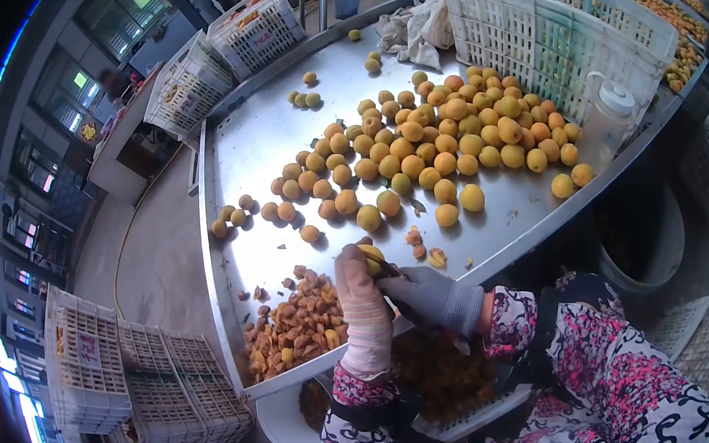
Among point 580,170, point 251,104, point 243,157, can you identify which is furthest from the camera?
point 251,104

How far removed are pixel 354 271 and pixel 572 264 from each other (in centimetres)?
56.3

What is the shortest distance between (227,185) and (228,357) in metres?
0.484

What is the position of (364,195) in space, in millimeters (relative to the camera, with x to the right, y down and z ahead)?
(21, -53, 556)

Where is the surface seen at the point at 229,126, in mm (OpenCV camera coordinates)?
(-468, -353, 885)

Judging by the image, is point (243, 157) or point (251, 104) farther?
point (251, 104)

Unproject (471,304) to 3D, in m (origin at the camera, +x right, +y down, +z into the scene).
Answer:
(0.117, 0.084, 0.245)

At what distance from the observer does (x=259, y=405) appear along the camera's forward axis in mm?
558

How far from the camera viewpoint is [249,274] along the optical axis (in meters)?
0.579

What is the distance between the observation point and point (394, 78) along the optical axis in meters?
0.660

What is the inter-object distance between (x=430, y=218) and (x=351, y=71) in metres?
0.561

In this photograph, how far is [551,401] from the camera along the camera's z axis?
9.92 inches

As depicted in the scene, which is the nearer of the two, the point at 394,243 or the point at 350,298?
the point at 350,298

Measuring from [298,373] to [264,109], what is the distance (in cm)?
79.4

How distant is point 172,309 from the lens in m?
1.167

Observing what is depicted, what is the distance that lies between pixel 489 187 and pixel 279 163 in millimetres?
506

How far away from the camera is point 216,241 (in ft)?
2.071

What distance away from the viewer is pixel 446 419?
19.24 inches

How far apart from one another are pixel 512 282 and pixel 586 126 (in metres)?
0.374

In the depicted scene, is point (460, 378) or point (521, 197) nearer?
point (521, 197)

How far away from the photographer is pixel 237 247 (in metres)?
0.639

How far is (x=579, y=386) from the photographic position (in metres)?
0.173

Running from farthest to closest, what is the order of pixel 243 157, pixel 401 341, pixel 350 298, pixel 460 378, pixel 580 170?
pixel 243 157 > pixel 401 341 > pixel 460 378 > pixel 580 170 > pixel 350 298
